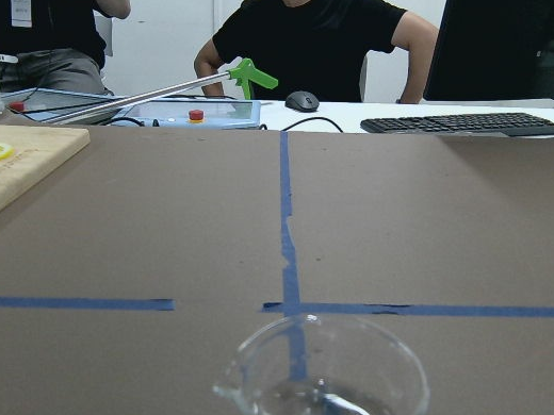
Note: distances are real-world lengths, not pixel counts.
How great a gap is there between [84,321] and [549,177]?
48.4 cm

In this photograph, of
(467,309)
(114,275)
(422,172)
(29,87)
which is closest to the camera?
(467,309)

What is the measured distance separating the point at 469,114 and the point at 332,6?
21.84 inches

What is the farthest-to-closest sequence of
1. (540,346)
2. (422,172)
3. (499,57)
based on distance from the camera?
(499,57) → (422,172) → (540,346)

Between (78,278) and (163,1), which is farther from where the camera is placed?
(163,1)

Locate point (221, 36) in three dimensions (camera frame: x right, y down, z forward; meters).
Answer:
(-0.187, -0.571, 1.630)

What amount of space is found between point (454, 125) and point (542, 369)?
2.881 feet

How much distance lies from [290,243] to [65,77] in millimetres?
1323

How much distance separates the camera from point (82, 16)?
158.2 centimetres

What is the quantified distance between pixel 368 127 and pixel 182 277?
814mm

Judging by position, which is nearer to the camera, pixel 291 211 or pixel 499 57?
pixel 291 211

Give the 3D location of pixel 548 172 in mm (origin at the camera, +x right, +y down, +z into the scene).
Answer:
(302, -39, 546)

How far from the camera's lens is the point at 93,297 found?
0.998ft

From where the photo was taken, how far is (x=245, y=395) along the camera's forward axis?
0.637 feet

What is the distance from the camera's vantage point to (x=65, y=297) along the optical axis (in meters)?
0.303

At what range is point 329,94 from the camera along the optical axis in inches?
60.64

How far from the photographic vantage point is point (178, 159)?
1.788 feet

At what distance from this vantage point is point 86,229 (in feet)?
1.267

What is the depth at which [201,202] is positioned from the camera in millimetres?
441

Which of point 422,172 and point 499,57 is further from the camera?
point 499,57

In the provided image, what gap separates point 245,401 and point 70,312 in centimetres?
14.7

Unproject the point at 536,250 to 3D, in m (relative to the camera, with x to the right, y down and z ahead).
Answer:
(0.199, 0.033, 0.378)

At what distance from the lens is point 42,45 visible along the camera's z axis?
151.9 cm
